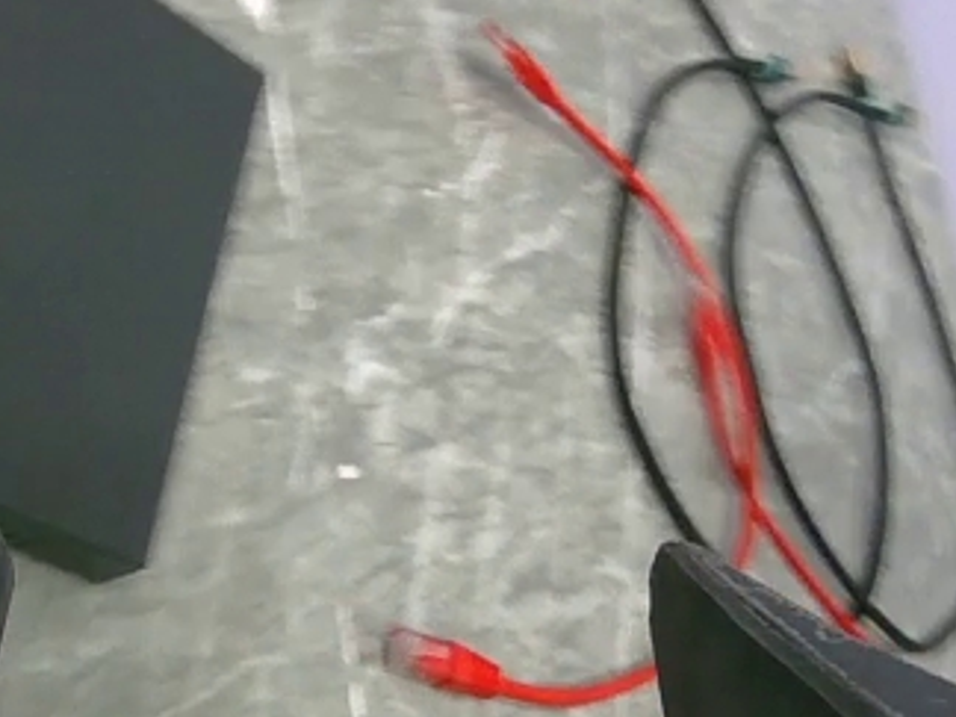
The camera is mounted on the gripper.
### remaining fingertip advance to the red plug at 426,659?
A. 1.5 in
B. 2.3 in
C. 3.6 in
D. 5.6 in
C. 3.6 in

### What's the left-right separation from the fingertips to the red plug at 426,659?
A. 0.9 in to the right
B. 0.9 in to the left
A. 0.9 in to the right

